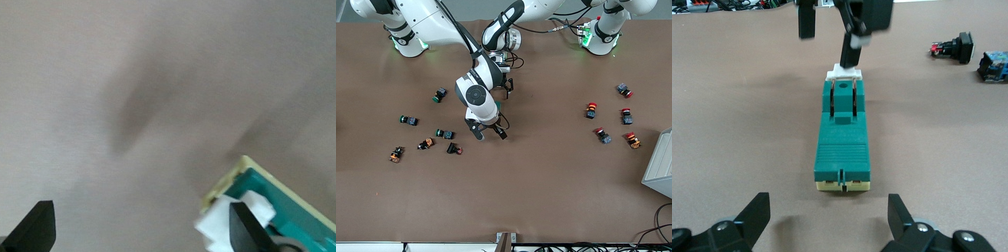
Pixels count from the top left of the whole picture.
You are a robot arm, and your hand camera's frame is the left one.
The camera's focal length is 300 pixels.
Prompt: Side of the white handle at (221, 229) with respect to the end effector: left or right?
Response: right

